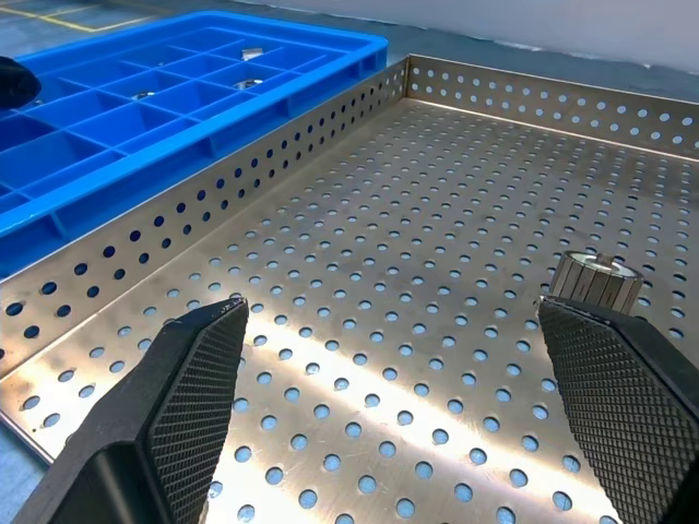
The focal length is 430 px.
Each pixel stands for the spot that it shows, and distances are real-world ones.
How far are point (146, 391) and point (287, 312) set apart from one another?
161 mm

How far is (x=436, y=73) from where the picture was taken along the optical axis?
41.6 centimetres

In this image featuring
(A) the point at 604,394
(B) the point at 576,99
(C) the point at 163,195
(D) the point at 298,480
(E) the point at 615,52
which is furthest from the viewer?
(E) the point at 615,52

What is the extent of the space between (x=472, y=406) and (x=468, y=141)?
0.26 m

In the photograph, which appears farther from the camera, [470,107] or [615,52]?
[615,52]

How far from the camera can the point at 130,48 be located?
0.43 meters

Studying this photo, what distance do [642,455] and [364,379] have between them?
13.3cm

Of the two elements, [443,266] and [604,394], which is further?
[443,266]

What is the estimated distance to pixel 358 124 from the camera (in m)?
0.39

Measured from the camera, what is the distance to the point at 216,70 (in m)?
0.43

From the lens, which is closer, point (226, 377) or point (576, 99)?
point (226, 377)

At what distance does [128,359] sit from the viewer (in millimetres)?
201

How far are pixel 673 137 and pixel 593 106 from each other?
2.57 inches

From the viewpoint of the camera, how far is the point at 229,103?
340 mm

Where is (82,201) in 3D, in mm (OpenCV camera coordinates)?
(-128, -29, 208)

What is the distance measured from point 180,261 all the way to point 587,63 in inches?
22.69

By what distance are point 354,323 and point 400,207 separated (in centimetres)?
10.6

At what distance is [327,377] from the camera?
19.4 cm

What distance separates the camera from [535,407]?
0.18 meters

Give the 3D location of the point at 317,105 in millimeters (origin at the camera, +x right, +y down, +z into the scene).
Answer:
(-22, -126, 346)

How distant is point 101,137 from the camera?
1.034 ft

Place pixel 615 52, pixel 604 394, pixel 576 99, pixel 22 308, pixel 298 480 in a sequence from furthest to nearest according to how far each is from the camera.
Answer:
1. pixel 615 52
2. pixel 576 99
3. pixel 22 308
4. pixel 298 480
5. pixel 604 394

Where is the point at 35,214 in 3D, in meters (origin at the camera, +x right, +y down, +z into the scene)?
(-0.136, -0.021, 0.187)
